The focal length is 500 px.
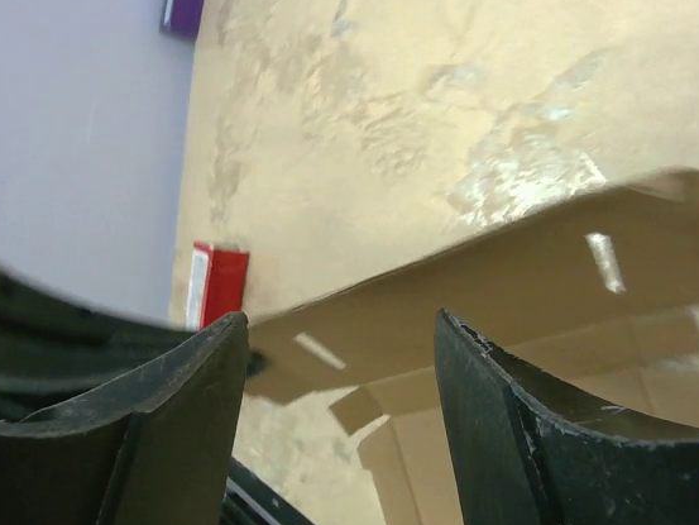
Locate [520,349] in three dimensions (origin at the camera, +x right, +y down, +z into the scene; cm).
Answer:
(7.7, 3.9, 22.4)

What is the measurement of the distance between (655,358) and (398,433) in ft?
0.421

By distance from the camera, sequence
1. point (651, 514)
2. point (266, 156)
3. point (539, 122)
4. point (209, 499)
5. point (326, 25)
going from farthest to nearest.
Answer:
point (266, 156) > point (326, 25) > point (539, 122) > point (209, 499) > point (651, 514)

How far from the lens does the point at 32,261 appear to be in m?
0.618

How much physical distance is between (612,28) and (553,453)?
0.832ft

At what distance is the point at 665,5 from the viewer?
23.0cm

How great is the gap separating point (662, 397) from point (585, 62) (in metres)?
0.168

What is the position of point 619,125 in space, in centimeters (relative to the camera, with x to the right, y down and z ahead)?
(13.1, -6.6, 24.1)

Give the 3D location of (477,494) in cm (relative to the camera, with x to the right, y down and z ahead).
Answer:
(2.6, 4.7, 10.1)

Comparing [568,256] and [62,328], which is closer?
[568,256]

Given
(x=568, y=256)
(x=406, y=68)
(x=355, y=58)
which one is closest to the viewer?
(x=568, y=256)

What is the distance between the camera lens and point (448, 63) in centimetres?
33.0

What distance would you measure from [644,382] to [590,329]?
3.7cm

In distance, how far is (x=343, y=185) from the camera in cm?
40.7

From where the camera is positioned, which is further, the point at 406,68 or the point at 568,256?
the point at 406,68

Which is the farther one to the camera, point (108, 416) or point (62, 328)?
point (62, 328)

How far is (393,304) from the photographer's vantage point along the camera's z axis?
0.198 meters

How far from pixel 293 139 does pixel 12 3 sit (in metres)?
0.422

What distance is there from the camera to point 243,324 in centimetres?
14.1

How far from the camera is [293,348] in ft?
0.743

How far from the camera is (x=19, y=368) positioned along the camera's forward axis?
188 millimetres

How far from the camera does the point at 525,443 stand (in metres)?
0.075

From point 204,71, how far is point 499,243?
0.598 m
